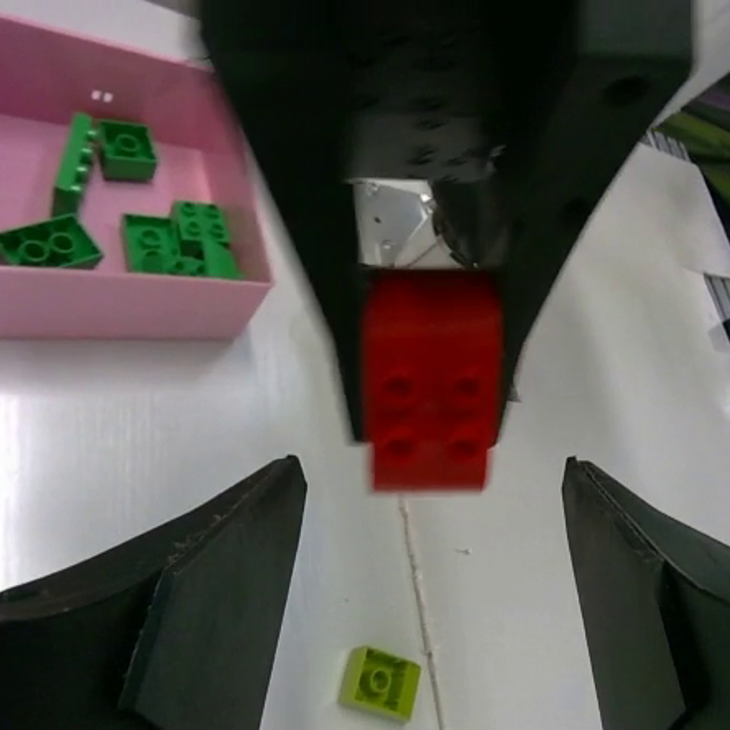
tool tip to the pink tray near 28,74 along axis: 32.1cm.
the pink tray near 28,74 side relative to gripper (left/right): Left.
